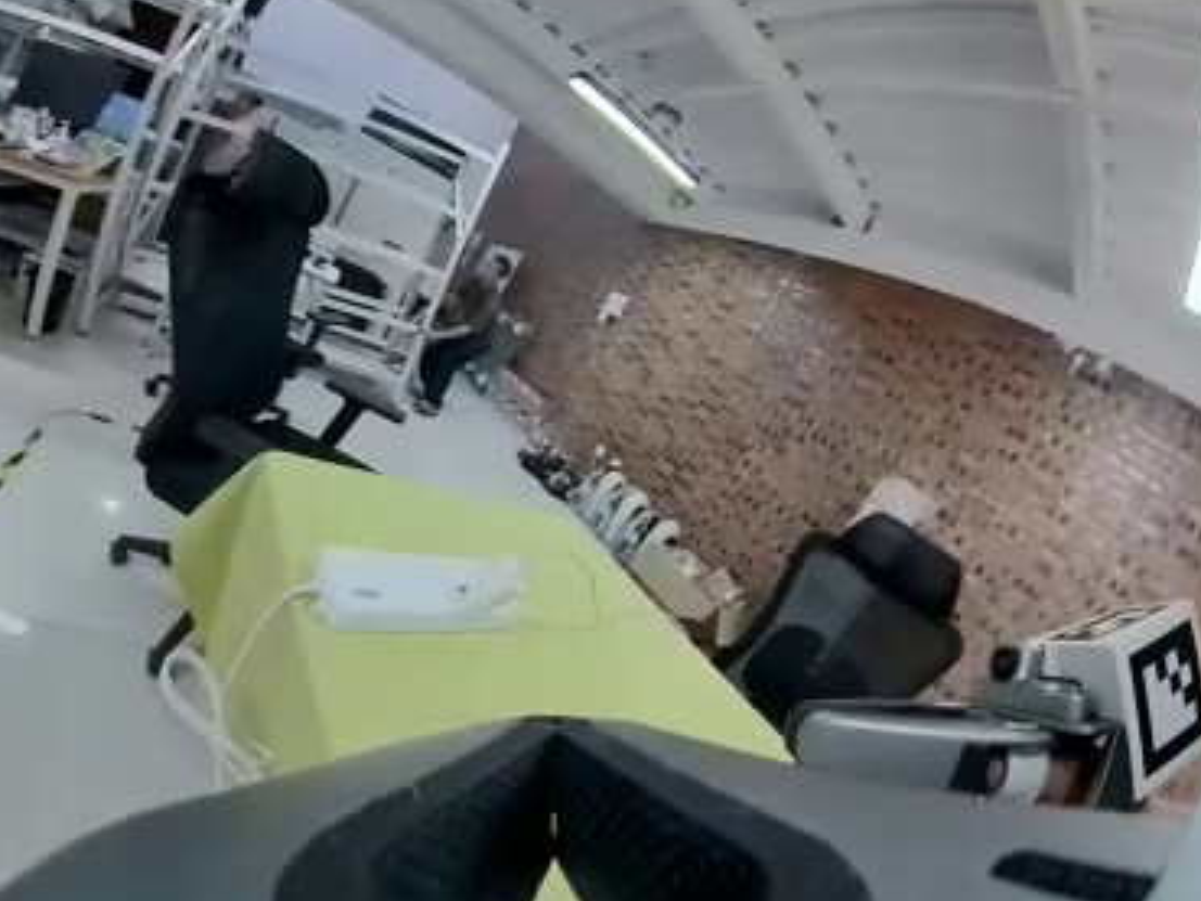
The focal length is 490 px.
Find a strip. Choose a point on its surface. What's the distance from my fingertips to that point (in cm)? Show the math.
Where the fingertips would meet: pixel (580, 710), depth ≈ 11.0 cm
Strip: pixel (414, 593), depth ≈ 47.1 cm
Ahead = object depth − fingertip depth = 47.1 − 11.0 = 36.1 cm
Right of the fingertips ≈ -13.8 cm
Down from the fingertips ≈ 5.5 cm
Total distance = √(ahead² + right² + down²) = √(36.1² + (-13.8)² + 5.5²) = 39.0 cm
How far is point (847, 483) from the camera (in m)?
2.450
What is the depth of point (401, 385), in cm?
327.6
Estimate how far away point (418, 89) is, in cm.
503.8
